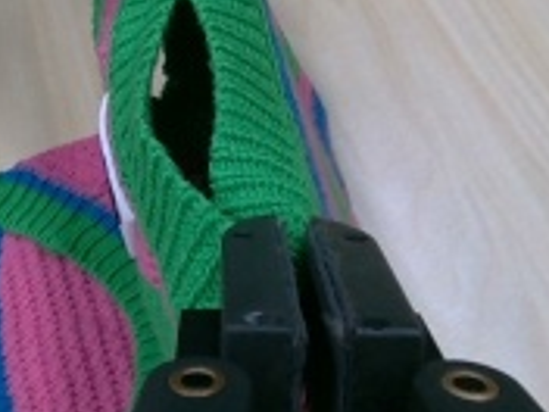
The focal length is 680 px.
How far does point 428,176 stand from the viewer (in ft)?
0.812

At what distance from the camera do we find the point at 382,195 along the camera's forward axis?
9.57 inches

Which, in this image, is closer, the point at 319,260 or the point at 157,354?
the point at 319,260

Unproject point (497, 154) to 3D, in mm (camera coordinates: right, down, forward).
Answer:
(80, -19, 253)

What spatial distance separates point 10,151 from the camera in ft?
0.823

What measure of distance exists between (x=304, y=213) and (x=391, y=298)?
0.027 m

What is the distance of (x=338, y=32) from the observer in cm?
28.4

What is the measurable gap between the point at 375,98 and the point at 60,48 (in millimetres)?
131

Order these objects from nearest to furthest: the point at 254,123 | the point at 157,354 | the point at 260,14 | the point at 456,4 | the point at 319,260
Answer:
the point at 319,260
the point at 254,123
the point at 260,14
the point at 157,354
the point at 456,4

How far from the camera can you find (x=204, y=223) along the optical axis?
97mm

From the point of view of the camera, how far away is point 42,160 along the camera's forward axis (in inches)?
9.63

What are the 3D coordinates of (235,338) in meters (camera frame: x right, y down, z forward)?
(-0.004, 0.014, 0.070)

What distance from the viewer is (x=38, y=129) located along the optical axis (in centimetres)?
25.6

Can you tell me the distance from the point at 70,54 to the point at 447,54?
15.3 centimetres

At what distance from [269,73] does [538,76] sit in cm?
18.5

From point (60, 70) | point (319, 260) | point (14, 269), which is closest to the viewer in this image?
point (319, 260)

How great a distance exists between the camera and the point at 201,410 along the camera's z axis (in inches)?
2.41

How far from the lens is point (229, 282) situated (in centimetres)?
7.8

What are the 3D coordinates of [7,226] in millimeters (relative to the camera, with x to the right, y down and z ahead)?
(-93, 7, 230)

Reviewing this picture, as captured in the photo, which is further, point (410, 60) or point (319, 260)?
point (410, 60)

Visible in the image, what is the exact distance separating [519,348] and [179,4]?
147 millimetres

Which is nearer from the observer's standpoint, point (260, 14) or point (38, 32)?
point (260, 14)
